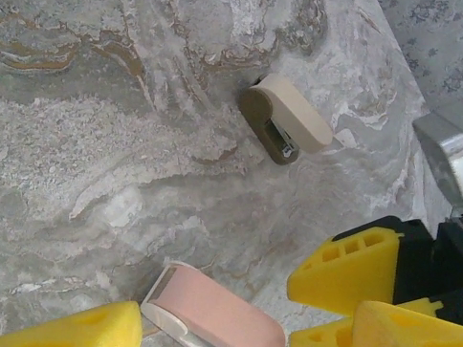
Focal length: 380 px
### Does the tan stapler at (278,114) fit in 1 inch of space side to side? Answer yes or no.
No.

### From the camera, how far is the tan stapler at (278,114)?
25.3 centimetres.

